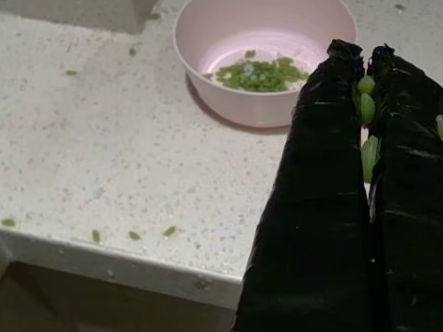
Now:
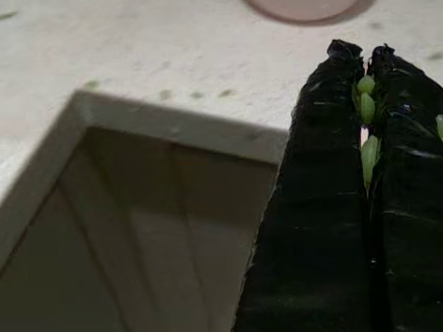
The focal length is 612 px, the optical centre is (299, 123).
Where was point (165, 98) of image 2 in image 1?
[96, 240]
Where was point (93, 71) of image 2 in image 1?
[11, 204]
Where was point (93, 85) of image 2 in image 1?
[10, 222]
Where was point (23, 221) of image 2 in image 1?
out of view
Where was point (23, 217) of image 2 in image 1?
out of view
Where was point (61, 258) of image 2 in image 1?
out of view
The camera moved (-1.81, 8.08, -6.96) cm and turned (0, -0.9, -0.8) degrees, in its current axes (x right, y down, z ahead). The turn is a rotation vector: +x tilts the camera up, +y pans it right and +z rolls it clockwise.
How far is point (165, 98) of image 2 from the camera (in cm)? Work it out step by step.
Match in image 1: (96, 240)
Lens distortion: small
Without the rotation = (96, 240) rotated by (0, 0.9, 0.8) degrees = (105, 237)
Disparity in y = 237 - 98 = 139 px
Pixels from centre = 237 - 123 = 114 px
Depth = (focal length * move down - pixels from centre * move ahead) / disparity = (612 * 8.08 - 114 * (-6.96)) / 139 = (4944.96 - (-793.44)) / 139 = 5738.4 / 139 = 41.3 cm
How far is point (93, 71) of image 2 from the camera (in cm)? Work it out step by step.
Match in image 1: (11, 204)
Lens distortion: small
Without the rotation = (11, 204) rotated by (0, 0.9, 0.8) degrees = (22, 199)
Disparity in y = 199 - 71 = 128 px
Pixels from centre = 199 - 123 = 76 px
Depth = (focal length * move down - pixels from centre * move ahead) / disparity = (612 * 8.08 - 76 * (-6.96)) / 128 = (4944.96 - (-528.96)) / 128 = 5473.92 / 128 = 42.8 cm
